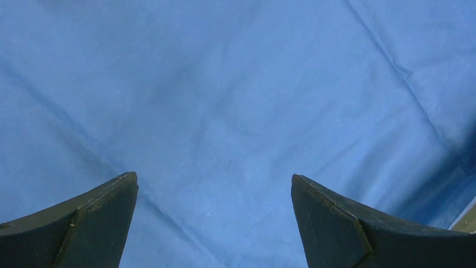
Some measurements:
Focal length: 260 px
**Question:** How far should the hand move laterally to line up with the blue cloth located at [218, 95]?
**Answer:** For the blue cloth: 0.4 cm to the right.

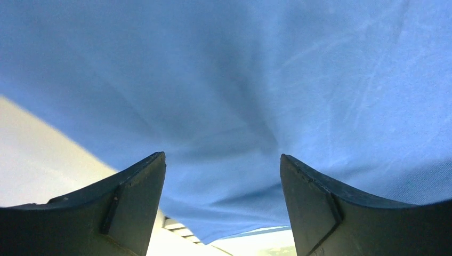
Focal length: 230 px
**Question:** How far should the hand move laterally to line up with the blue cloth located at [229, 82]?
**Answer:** For the blue cloth: 0.5 cm to the right.

